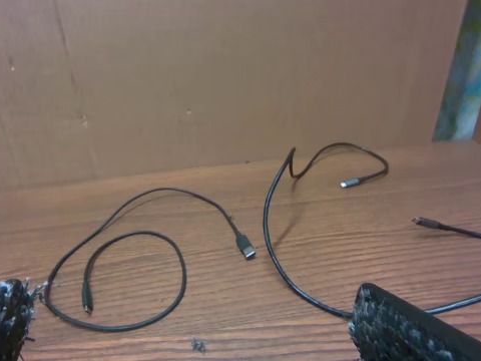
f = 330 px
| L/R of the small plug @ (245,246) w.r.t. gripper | Right. |
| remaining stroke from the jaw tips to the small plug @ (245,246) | 9.9 inches. |
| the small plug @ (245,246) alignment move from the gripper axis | 2.2 inches to the right, 6.5 inches down. |
